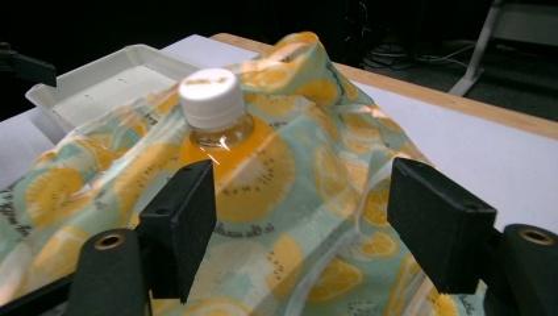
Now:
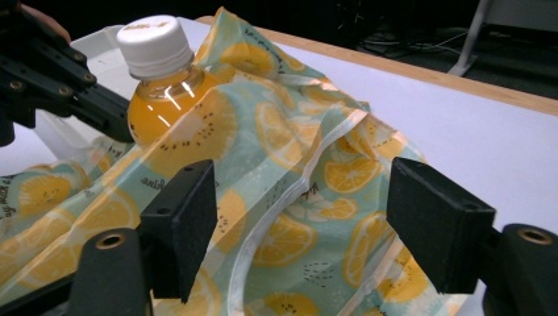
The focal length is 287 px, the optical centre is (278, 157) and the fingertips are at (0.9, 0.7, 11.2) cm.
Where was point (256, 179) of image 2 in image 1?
[311, 226]
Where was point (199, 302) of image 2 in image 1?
out of view
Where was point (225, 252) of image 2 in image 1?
[279, 299]
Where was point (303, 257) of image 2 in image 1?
[347, 295]
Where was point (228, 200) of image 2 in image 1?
[283, 246]
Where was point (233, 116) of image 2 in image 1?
[292, 162]
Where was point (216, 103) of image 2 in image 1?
[277, 149]
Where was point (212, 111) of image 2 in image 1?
[272, 157]
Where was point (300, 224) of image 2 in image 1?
[350, 266]
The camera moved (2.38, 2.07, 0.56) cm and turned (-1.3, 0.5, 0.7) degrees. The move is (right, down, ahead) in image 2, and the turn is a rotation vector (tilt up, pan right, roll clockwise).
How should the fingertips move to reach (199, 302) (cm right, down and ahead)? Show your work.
Match in image 1: out of view, so can't triangulate
Depth ≈ 13.2 cm
Right of the camera = (x - centre x) · depth / focal length = (199 - 278) · 13.2 / 287 = -3.6 cm
Down from the camera = (y - centre y) · depth / focal length = (302 - 157) · 13.2 / 287 = 6.7 cm
From the fingertips = (right, down, depth) - fingertips = (-3.6, 6.7, 13.2) - (0.9, 0.7, 11.2) = (-4.5, 6.0, 2.0) cm
Would the fingertips close on that exact spot? no
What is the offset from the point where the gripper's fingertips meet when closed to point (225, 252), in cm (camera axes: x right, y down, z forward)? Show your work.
Match in image 1: (279, 299)
Lens distortion: small
Without the rotation = (279, 299) rotated by (1.3, -0.5, -0.7) degrees = (278, 291)
Parallax in x = 278 - 225 = 53 px
Pixels from centre = 278 - 278 = 0 px
Depth = (focal length · move right - pixels from centre · move ahead) / parallax = (287 · 2.38 - 0 · 0.56) / 53 = (683.06 - 0) / 53 = 683.06 / 53 = 12.9 cm
Right of the camera = (x - centre x) · depth / focal length = (225 - 278) · 12.9 / 287 = -2.4 cm
Down from the camera = (y - centre y) · depth / focal length = (252 - 157) · 12.9 / 287 = 4.3 cm
From the fingertips = (right, down, depth) - fingertips = (-2.4, 4.3, 12.9) - (0.9, 0.7, 11.2) = (-3.3, 3.6, 1.7) cm
Would the fingertips close on that exact spot? no
